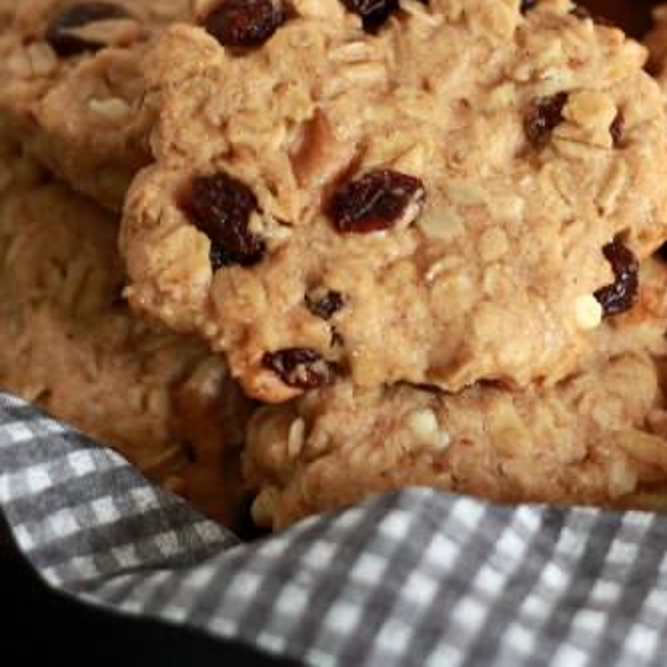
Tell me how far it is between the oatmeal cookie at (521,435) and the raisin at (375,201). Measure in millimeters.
36
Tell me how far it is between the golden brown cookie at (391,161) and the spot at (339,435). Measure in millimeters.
36
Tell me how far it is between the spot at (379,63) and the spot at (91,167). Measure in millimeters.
43
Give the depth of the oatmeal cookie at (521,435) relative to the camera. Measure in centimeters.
32.9
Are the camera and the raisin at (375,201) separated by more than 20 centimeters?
Yes.
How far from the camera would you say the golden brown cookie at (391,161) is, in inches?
13.1
